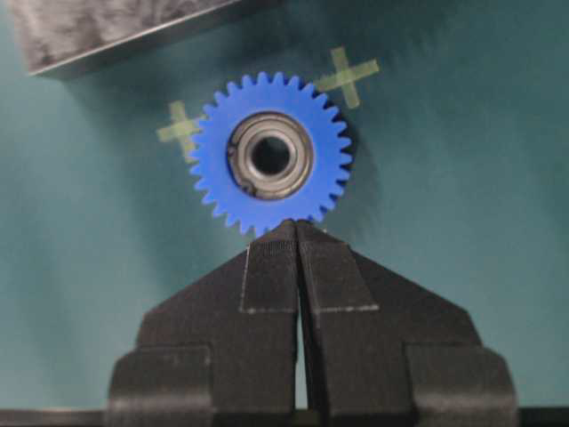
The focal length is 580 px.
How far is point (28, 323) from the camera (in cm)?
26.2
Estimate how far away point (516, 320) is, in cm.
22.9
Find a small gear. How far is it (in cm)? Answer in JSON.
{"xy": [271, 154], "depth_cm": 22.9}
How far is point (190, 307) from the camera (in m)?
0.097
